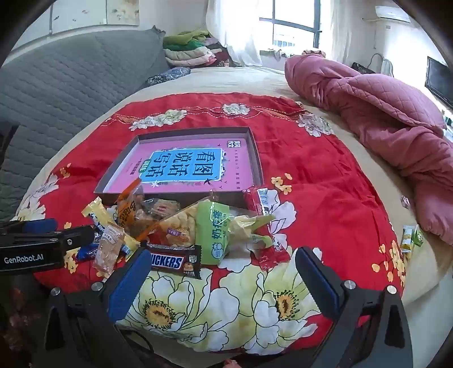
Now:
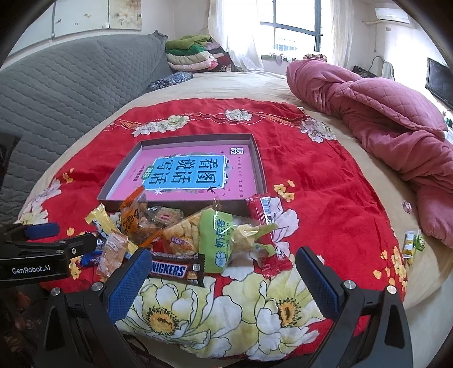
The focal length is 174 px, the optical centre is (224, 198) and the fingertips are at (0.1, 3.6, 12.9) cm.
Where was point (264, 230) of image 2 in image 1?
[261, 221]
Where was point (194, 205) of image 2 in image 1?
[190, 196]
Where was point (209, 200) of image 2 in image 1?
[205, 192]
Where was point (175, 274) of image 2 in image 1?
[171, 266]
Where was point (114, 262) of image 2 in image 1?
[110, 254]
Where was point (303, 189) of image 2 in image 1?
[301, 182]
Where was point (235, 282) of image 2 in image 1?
[232, 274]
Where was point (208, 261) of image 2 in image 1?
[205, 252]
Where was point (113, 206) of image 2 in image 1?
[109, 199]
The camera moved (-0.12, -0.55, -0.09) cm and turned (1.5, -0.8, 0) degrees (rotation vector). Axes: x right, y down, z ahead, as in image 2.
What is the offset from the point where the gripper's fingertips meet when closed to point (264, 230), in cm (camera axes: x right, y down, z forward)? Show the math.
Same point in image 1: (261, 221)
Lens distortion: small
Corrected for the turn = (261, 221) rotated by (-1.5, 0.8, 0) degrees = (264, 226)
Shift in y = 226 - 230 = -4 px, too small to triangulate
Depth by eye ≈ 19.8 cm
Right of the camera ≈ 4.7 cm
Down from the camera ≈ 3.7 cm
Offset = (right, down, depth) - fingertips = (4.7, 3.7, 19.8) - (0.1, 3.6, 12.9) = (4.6, 0.1, 6.9) cm
Would the fingertips close on that exact spot? no
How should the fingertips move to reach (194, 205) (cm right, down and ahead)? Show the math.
Same point in image 1: (190, 196)
Lens distortion: small
Corrected for the turn = (190, 196) rotated by (-1.5, 0.8, 0) degrees = (193, 201)
Shift in y = 201 - 205 = -4 px, too small to triangulate
Depth by eye ≈ 25.0 cm
Right of the camera = (x - centre x) * depth / focal length = (194 - 224) * 25.0 / 174 = -4.3 cm
Down from the camera = (y - centre y) * depth / focal length = (205 - 198) * 25.0 / 174 = 1.0 cm
Offset = (right, down, depth) - fingertips = (-4.3, 1.0, 25.0) - (0.1, 3.6, 12.9) = (-4.4, -2.6, 12.1) cm
Would the fingertips close on that exact spot? no
